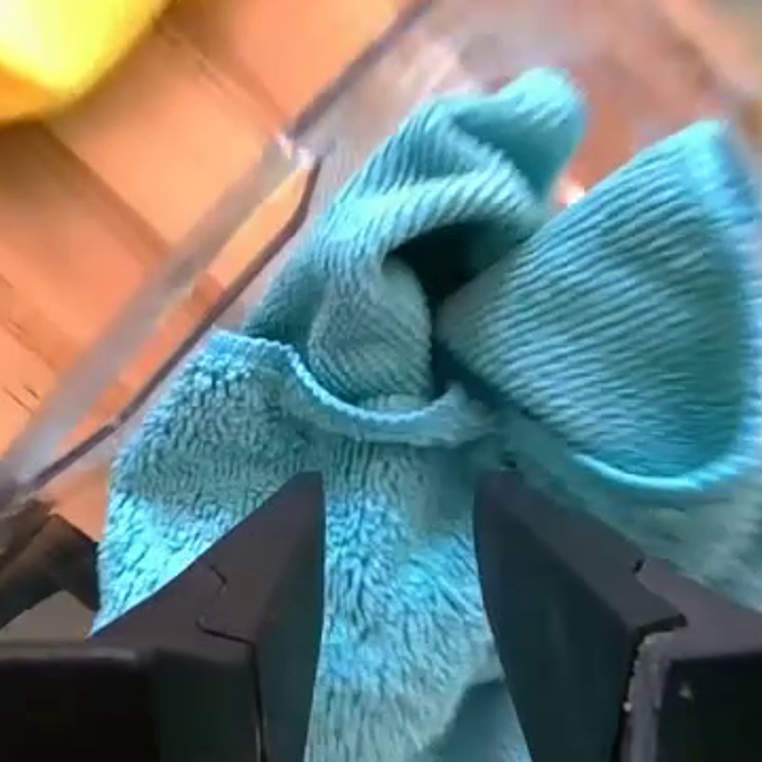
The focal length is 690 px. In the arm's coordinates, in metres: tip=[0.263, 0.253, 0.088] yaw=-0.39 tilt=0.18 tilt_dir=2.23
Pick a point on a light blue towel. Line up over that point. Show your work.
Light blue towel: at (483, 335)
Spot straight below the gripper: (416, 458)
Error right in the picture ≈ 0.011 m
Error up in the picture ≈ 0.024 m
Picture right, in the arm's axes = (cos(yaw), sin(yaw)) = (cos(-0.39), sin(-0.39)) = (0.925, -0.380)
Picture up, in the arm's axes = (-sin(yaw), cos(yaw)) = (0.380, 0.925)
Move = error right × picture right + error up × picture up = 0.011 × (0.925, -0.380) + 0.024 × (0.380, 0.925) = (0.019, 0.018) m
New position = tip + move = (0.263, 0.253) + (0.019, 0.018) = (0.282, 0.271) m
Length of the move = √(0.019² + 0.018²) = 0.026 m
Lined up already (within 0.02 m)? 0.026 ≥ 0.02, so no
